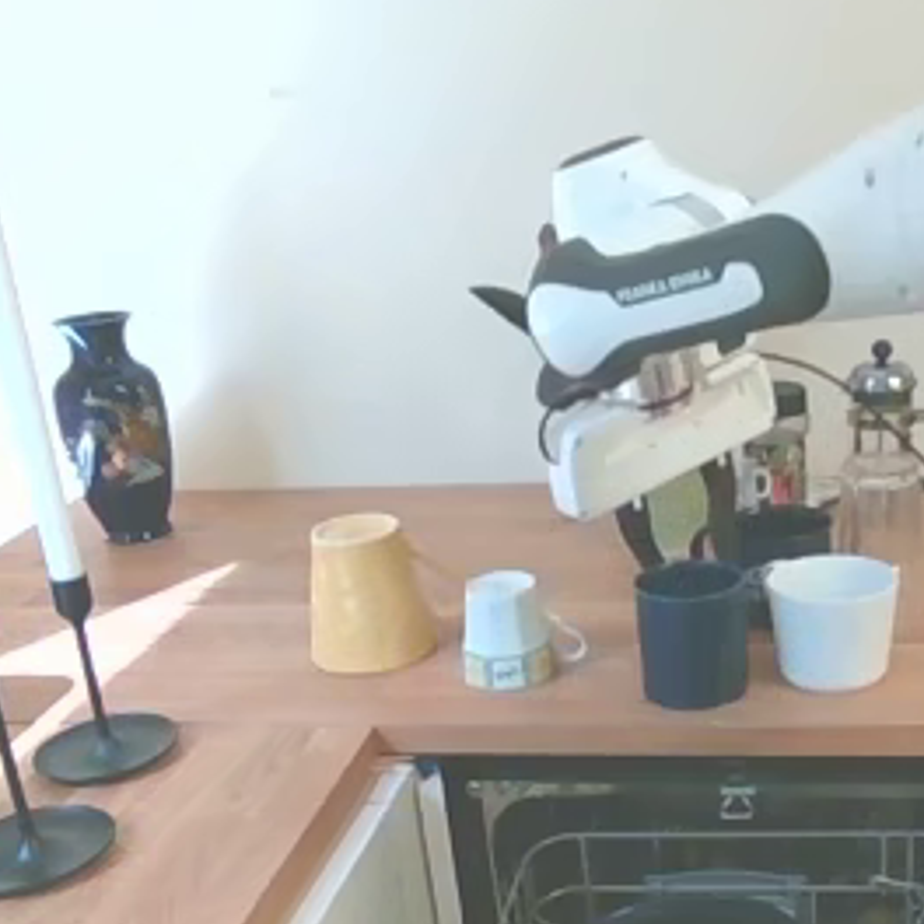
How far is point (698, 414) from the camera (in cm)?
109.2
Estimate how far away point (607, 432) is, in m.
1.050
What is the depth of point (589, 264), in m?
0.868
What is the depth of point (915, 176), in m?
0.705
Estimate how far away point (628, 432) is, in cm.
106.4
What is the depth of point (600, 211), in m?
0.970
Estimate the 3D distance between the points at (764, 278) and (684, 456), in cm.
33.1
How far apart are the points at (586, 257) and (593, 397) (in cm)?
18.3
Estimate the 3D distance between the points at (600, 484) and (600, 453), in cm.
2.4
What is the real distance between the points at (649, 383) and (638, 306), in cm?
18.8
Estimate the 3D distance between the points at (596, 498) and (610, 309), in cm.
22.3
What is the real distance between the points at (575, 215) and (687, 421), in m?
0.188
